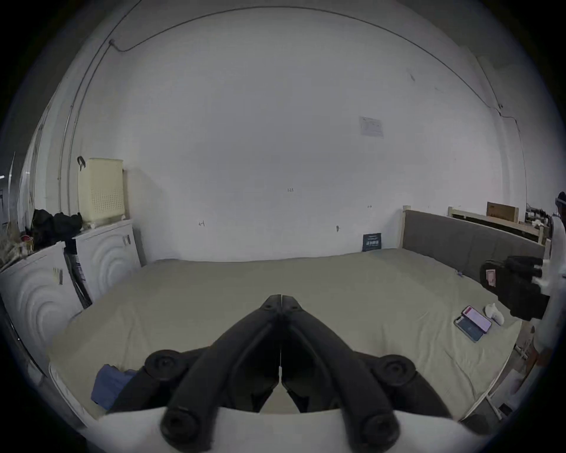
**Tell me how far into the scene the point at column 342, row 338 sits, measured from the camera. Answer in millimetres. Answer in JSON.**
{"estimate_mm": 425}

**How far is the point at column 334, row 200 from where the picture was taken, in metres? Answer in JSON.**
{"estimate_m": 1.144}

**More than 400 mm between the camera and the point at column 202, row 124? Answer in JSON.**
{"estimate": true}

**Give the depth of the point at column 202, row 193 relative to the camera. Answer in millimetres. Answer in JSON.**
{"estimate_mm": 1066}

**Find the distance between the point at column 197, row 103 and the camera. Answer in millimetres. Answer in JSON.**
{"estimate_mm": 919}

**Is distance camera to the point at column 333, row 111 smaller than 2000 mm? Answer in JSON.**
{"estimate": true}

